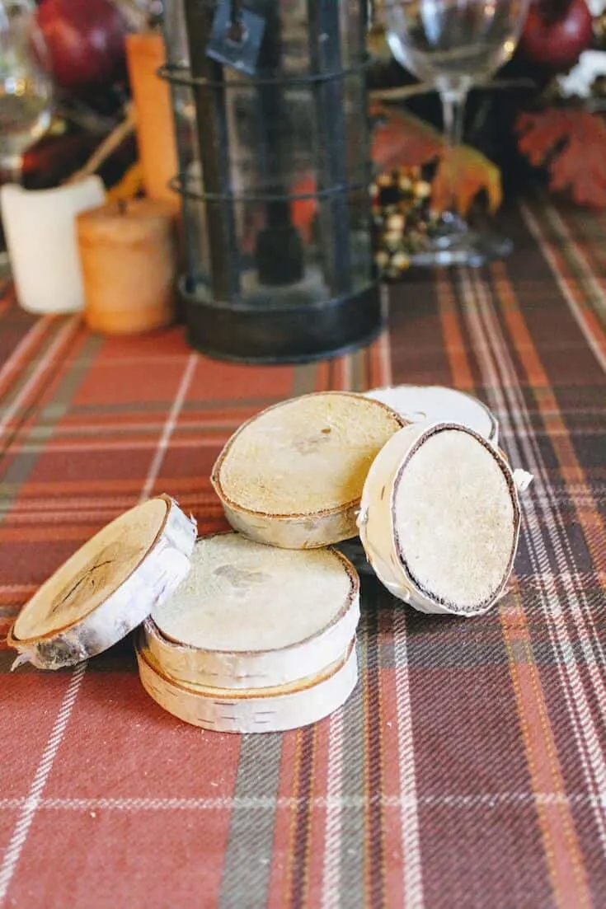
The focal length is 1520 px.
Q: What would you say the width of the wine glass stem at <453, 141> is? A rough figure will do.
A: 1 centimeter
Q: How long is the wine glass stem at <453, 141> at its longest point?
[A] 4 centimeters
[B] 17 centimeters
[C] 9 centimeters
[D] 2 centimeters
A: C
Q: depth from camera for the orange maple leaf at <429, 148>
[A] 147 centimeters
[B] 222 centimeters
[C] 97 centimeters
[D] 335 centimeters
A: C
